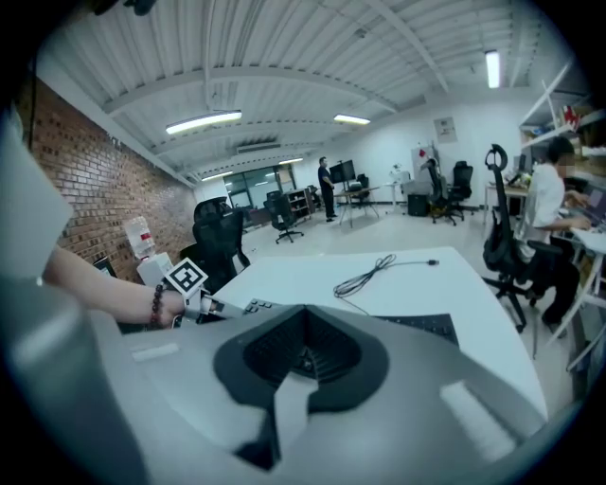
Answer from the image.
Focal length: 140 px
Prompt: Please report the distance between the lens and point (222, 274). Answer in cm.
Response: 99

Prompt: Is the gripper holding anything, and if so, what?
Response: Nothing that can be clearly seen

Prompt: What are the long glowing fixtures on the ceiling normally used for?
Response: Lighting the room

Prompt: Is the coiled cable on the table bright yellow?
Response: No, the coiled cable on the table is dark.

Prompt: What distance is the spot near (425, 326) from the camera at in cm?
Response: 17

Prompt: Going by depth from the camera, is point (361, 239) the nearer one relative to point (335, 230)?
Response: Yes

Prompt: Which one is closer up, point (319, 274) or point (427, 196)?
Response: point (319, 274)

